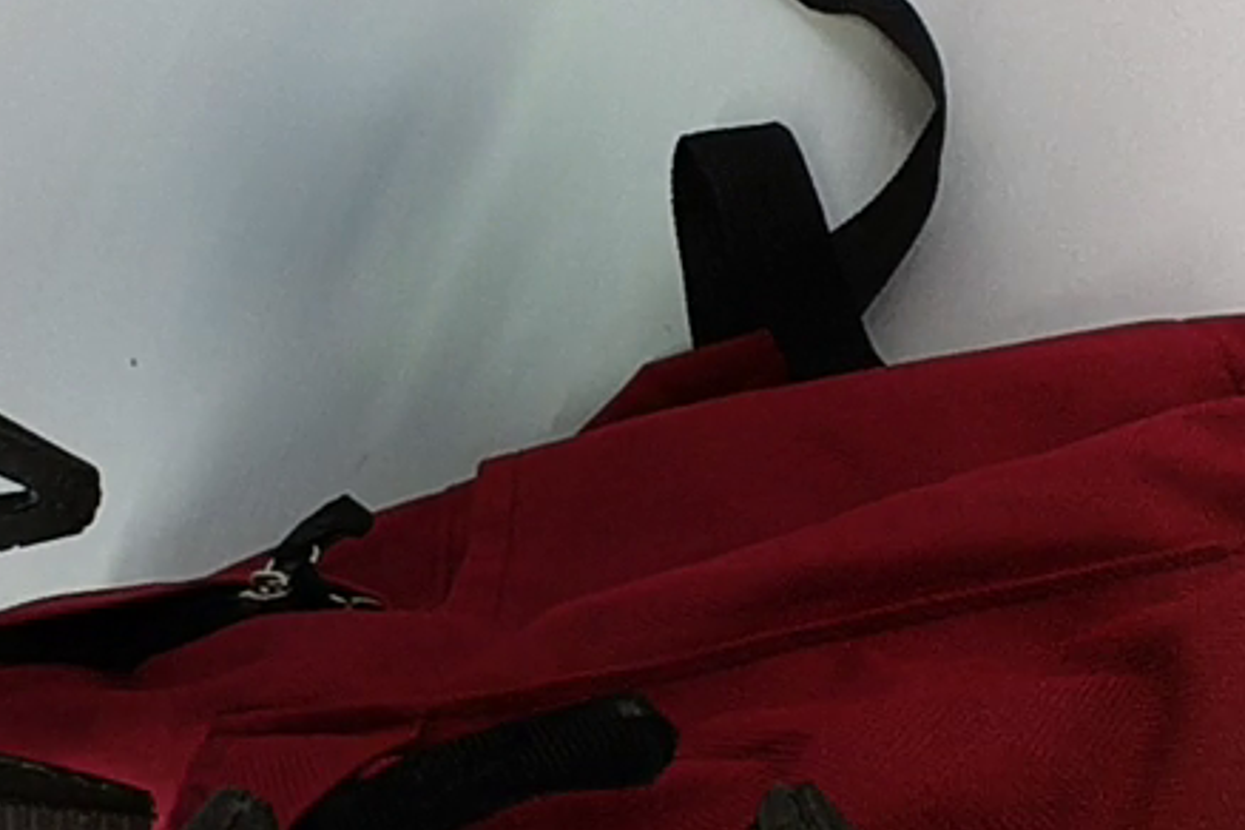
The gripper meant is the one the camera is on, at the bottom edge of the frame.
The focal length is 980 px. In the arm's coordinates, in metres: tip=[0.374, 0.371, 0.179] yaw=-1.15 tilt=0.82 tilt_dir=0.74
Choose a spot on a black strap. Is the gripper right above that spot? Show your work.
Black strap: pixel (476, 768)
Where the gripper would land: (593, 798)
Offset right in the picture ≈ -0.014 m
Offset up in the picture ≈ 0.003 m
Picture right, in the arm's axes = (cos(yaw), sin(yaw)) = (cos(-1.15), sin(-1.15)) = (0.408, -0.913)
Picture up, in the arm's axes = (-sin(yaw), cos(yaw)) = (0.913, 0.408)
Move = offset right × picture right + offset up × picture up = -0.014 × (0.408, -0.913) + 0.003 × (0.913, 0.408) = (-0.003, 0.014) m
New position = tip + move = (0.374, 0.371) + (-0.003, 0.014) = (0.371, 0.385) m
Distance to move = √((-0.003)² + 0.014²) = 0.014 m
Lined up (within 0.02 m)? 0.014 < 0.02, so yes
